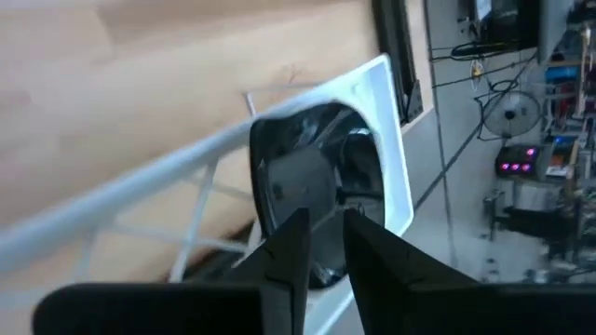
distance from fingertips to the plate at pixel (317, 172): 4.3 centimeters
